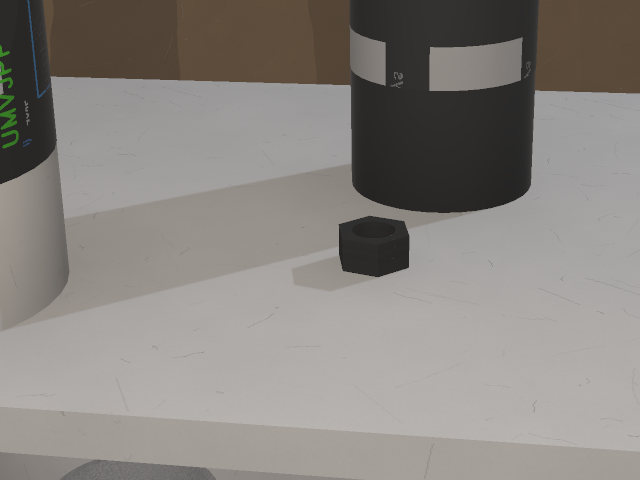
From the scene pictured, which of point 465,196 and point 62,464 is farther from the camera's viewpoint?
point 62,464

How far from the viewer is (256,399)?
330mm

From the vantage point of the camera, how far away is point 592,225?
0.426m

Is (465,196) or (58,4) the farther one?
(58,4)

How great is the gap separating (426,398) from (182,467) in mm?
237

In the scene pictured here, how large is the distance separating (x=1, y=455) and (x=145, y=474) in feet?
0.473

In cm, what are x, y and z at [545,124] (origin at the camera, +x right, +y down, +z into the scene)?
(8.4, -4.3, 51.8)

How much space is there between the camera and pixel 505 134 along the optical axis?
17.09 inches

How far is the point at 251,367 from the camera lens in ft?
1.131

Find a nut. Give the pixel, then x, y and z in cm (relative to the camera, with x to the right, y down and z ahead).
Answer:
(373, 246), at (1.5, 0.2, 39.0)

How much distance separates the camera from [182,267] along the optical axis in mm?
403

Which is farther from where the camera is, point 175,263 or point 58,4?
point 58,4

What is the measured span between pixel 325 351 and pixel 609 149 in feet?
0.598

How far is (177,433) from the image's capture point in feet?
1.061

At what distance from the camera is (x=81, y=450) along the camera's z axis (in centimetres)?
33.0

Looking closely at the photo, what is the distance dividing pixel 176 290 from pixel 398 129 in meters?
0.092

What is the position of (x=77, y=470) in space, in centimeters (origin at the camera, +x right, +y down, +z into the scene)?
(-9.5, 9.0, 54.1)

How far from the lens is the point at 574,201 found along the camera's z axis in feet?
1.460
